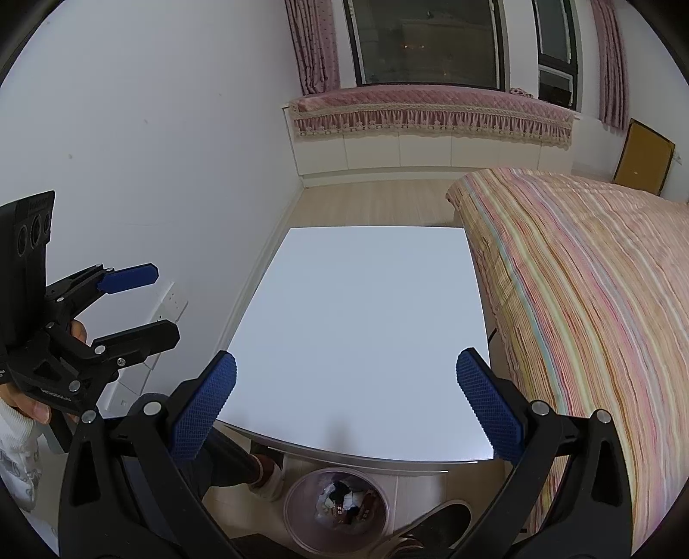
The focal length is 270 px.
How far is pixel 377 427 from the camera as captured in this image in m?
0.245

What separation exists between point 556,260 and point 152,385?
105.5 centimetres

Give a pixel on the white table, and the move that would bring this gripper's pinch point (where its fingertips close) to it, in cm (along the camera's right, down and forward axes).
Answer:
[366, 318], offset (2.9, 1.6, 22.0)

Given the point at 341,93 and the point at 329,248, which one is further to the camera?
the point at 341,93

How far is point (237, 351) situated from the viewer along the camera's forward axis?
34.0 cm

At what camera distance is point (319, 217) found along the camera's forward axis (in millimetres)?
1499

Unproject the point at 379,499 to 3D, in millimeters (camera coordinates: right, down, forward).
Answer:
(87, 548, 488)

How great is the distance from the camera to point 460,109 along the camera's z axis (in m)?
1.231

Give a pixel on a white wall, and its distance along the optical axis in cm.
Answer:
(150, 150), 53.0 cm

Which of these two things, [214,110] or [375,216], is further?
[375,216]

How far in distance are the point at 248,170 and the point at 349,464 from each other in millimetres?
1162

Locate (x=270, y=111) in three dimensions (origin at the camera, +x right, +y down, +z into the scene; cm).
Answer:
(-41.3, -94.2, 123.6)

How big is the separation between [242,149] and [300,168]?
728 mm

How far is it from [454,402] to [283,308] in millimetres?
265

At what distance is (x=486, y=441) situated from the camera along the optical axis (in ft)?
0.679

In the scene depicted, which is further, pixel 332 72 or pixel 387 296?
pixel 332 72

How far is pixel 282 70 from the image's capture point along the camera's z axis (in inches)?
51.86

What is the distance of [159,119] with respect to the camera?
1.748ft

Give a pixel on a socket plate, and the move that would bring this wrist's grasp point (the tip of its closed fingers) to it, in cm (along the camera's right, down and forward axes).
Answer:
[172,301], offset (-49.8, 2.7, 52.1)

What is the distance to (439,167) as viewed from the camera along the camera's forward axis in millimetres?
1571

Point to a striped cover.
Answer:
(581,280)
